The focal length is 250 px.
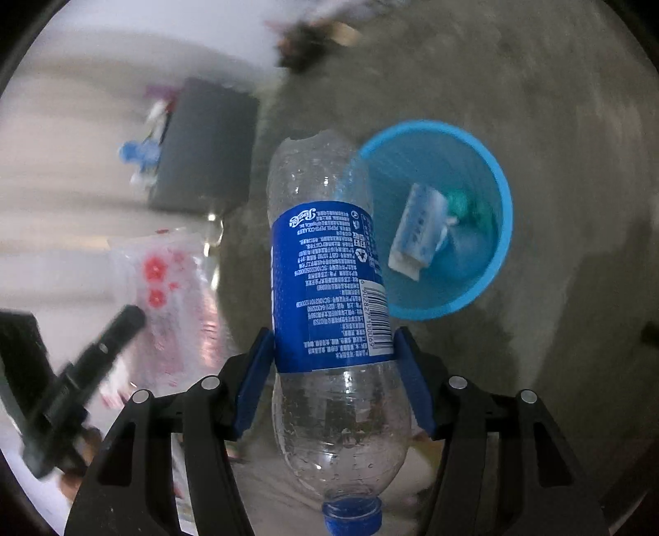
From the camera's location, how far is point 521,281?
35.7cm

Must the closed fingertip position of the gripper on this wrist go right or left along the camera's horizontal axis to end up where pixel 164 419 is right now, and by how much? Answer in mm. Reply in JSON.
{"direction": "left", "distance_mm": 54}

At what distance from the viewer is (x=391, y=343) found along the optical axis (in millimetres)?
101

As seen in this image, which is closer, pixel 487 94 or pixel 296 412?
pixel 296 412

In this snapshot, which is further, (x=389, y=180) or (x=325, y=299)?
(x=389, y=180)

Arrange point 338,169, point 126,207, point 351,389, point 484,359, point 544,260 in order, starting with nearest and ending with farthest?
point 351,389 → point 338,169 → point 544,260 → point 484,359 → point 126,207

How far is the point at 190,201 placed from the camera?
0.845 metres

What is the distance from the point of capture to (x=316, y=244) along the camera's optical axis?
0.336 ft

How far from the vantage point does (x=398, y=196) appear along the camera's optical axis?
1.321ft

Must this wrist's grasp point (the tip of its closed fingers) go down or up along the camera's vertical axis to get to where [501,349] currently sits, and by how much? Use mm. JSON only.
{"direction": "down", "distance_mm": 105}

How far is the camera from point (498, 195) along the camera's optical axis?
0.213 m

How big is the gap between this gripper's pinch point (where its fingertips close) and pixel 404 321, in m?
0.413

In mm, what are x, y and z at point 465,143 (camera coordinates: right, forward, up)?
(136, 220, 136)

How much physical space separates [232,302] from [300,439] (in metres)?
1.055

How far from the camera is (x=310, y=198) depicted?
115 mm

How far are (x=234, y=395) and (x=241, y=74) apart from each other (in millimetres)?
1242

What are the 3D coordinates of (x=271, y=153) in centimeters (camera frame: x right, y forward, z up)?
(-25.4, 87.5, 45.0)

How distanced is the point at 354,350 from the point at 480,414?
0.162 ft

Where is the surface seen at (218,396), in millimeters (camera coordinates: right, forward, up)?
(-36, 64, -38)

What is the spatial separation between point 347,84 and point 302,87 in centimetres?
25.3

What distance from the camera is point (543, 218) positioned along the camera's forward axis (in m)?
0.321

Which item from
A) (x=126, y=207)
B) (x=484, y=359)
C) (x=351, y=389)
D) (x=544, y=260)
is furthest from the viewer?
(x=126, y=207)

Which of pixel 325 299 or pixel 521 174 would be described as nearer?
pixel 325 299

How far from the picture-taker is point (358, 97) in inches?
23.50

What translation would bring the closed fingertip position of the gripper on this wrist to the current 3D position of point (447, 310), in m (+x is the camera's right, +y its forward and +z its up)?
(0.118, 0.126, -0.006)

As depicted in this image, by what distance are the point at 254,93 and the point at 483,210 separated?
1.144 m

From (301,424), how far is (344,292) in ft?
0.179
